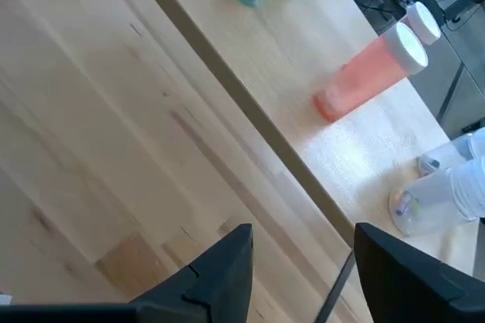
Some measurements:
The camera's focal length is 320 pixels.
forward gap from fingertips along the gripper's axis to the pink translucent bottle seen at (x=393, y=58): 80mm
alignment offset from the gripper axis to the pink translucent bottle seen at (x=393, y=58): 48mm right / 56mm up
